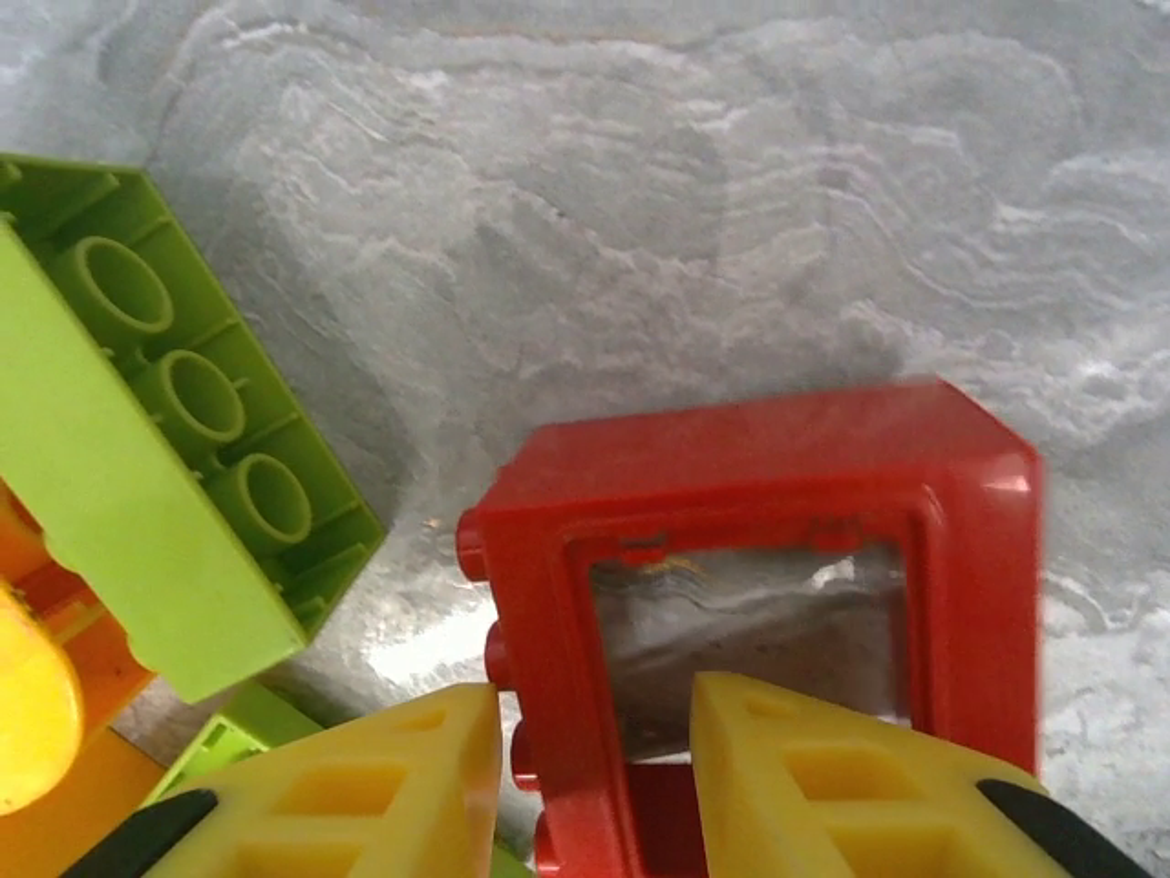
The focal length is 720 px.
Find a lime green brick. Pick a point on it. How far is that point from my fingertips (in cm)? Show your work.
Where the fingertips would meet: pixel (595, 710), depth ≈ 9.3 cm
Lime green brick: pixel (130, 460), depth ≈ 7.7 cm
Forward = object depth - fingertip depth = 7.7 - 9.3 = -1.6 cm
Right of the fingertips ≈ -5.1 cm
Down from the fingertips ≈ -3.3 cm
Straight-line distance = sqrt(forward^2 + right^2 + down^2) = sqrt((-1.6)^2 + (-5.1)^2 + (-3.3)^2) = 6.3 cm
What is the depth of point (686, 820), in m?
0.103
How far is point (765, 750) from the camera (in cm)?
6.9
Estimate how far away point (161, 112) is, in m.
0.096
